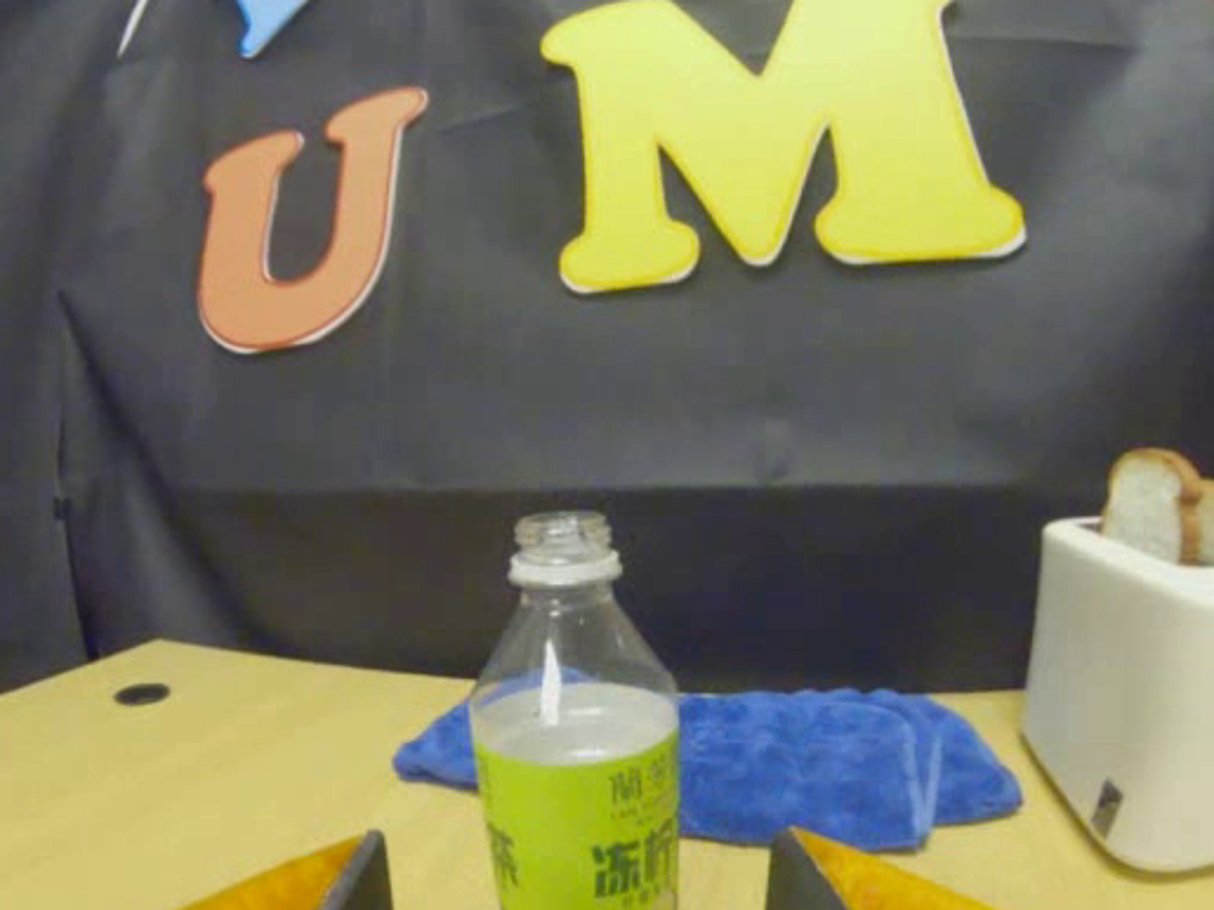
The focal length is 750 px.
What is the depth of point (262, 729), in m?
0.550
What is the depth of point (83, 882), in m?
0.311
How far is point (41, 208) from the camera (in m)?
0.841
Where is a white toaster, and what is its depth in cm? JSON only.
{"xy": [1191, 658], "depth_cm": 23.5}
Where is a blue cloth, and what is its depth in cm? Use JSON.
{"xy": [854, 765], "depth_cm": 40.0}
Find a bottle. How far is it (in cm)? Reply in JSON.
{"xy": [571, 694], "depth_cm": 20.1}
